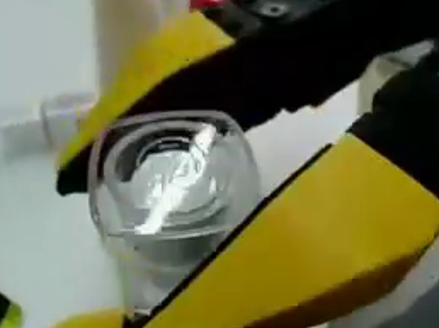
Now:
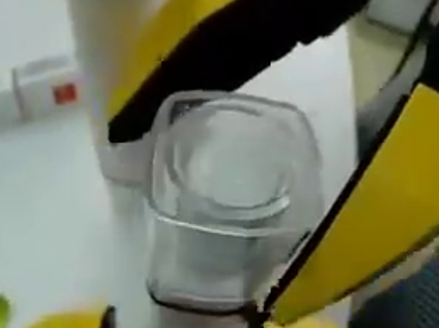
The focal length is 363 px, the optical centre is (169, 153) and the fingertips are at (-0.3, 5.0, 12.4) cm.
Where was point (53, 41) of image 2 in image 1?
[81, 73]
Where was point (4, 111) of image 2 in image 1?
[31, 137]
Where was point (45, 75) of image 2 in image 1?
[71, 109]
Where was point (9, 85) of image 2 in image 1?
[37, 116]
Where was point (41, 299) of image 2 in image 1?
[49, 309]
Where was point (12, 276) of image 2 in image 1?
[25, 285]
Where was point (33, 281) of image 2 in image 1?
[42, 291]
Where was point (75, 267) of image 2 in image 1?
[81, 281]
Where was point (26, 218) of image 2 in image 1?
[43, 237]
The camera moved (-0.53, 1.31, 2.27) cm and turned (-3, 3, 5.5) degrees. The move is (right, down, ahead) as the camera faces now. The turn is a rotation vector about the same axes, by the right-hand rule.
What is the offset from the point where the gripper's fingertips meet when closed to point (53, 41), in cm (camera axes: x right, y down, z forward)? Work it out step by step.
Match in image 1: (81, 73)
Lens distortion: too large to triangulate
Depth ≈ 28.4 cm
Right of the camera ≈ -9.7 cm
Down from the camera ≈ -9.4 cm
From the fingertips = (right, down, depth) − fingertips = (-9.7, -9.4, 28.4) − (-0.3, 5.0, 12.4) = (-9.4, -14.4, 16.0) cm
Would closing now pinch that exact spot? no
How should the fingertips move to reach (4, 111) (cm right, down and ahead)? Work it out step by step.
Match in image 1: (31, 137)
Lens distortion: too large to triangulate
Depth ≈ 21.4 cm
Right of the camera ≈ -10.6 cm
Down from the camera ≈ -2.7 cm
From the fingertips = (right, down, depth) − fingertips = (-10.6, -2.7, 21.4) − (-0.3, 5.0, 12.4) = (-10.3, -7.7, 9.0) cm
Would closing now pinch that exact spot? no
